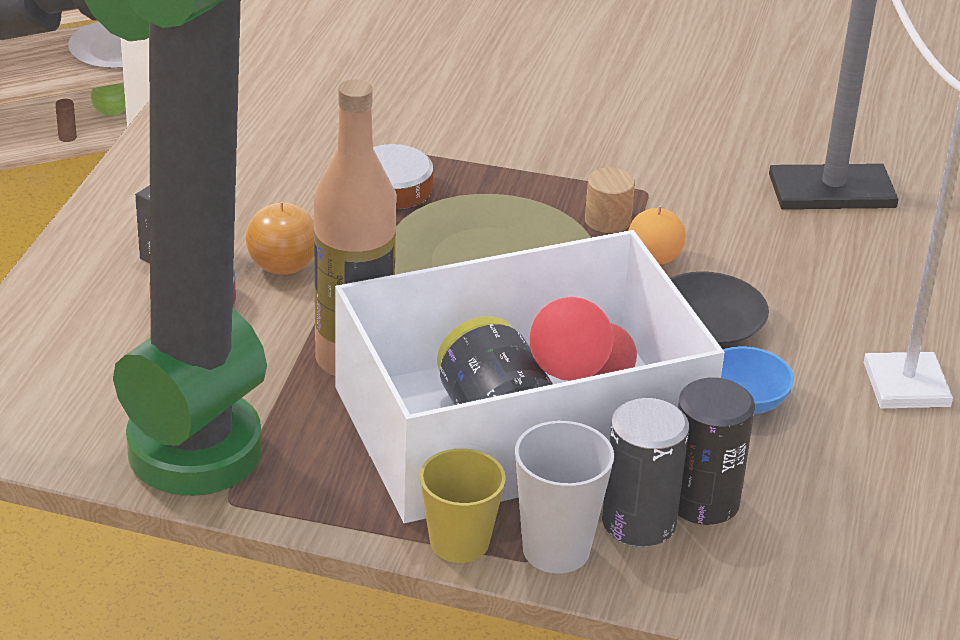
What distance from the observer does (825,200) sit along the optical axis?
227.3 cm

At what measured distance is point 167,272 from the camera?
1.75 metres

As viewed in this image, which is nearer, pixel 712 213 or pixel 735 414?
pixel 735 414

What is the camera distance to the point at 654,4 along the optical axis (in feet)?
8.64

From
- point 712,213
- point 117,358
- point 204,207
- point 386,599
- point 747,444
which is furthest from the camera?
point 386,599

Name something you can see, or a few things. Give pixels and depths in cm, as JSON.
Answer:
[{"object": "bowl", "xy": [723, 304], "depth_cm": 212.7}]

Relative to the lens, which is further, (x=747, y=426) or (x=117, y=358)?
(x=117, y=358)

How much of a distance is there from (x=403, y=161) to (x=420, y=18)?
0.38 m

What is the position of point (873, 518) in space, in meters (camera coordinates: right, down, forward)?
(0.353, 0.178, 1.887)

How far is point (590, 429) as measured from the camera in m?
1.79

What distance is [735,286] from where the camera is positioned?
213.0cm

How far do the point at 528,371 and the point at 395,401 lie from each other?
5.76 inches

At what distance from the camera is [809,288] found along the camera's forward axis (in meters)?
2.16

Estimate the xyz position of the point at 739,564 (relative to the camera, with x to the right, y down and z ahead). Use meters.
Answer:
(0.226, 0.213, 1.833)

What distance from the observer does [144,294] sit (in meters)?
2.11

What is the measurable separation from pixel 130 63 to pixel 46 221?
331mm

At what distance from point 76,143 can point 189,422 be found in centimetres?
223.7

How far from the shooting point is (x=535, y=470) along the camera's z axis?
181.4 cm
